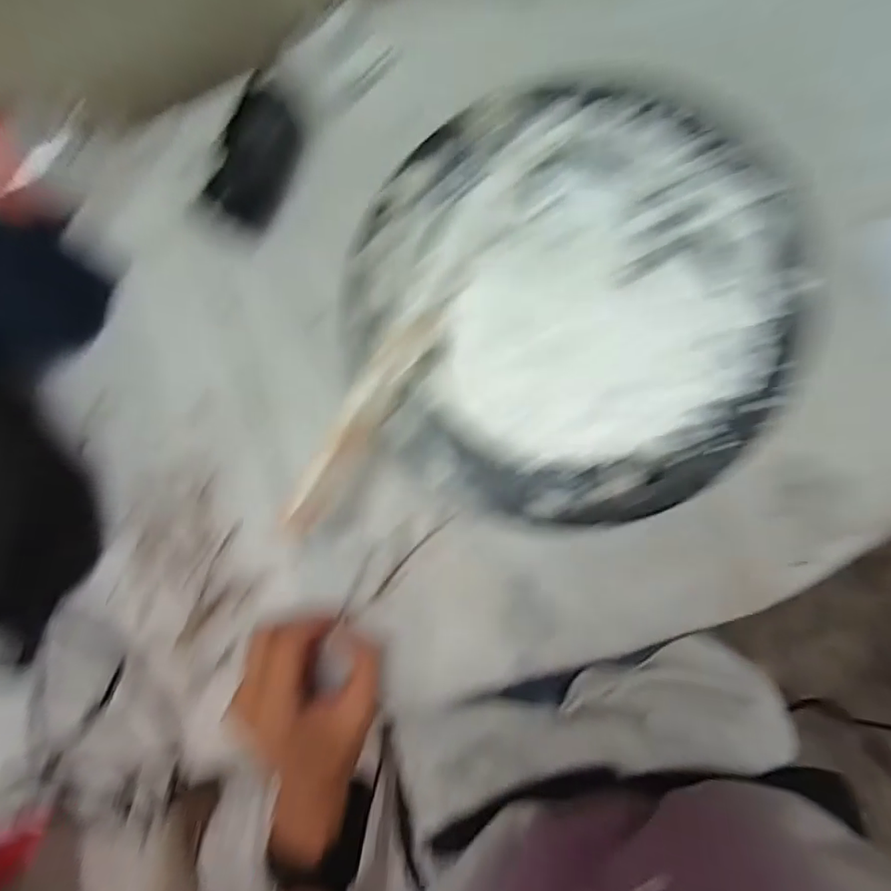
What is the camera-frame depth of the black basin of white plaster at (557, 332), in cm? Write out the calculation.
Edge pixels: (344, 302), (805, 302)
True size across the line of sight ≈ 29.5 cm
Apparent size = 805 − 344 = 461 px
Focal length ≈ 520 px
Depth = focal length × true size / apparent size = 520 × 29.5 / 461 = 33.3 cm
